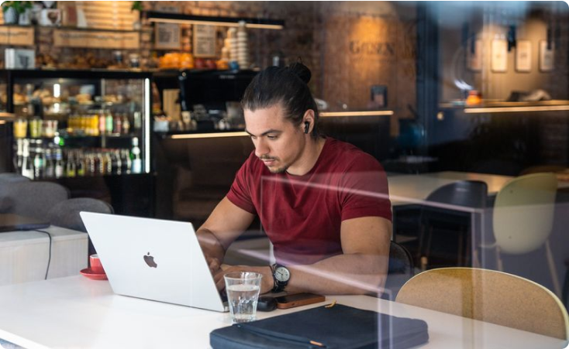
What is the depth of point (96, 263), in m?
2.422
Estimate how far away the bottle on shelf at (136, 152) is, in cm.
562.1
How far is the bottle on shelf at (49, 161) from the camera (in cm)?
528.1
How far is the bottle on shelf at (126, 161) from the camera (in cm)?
557.8
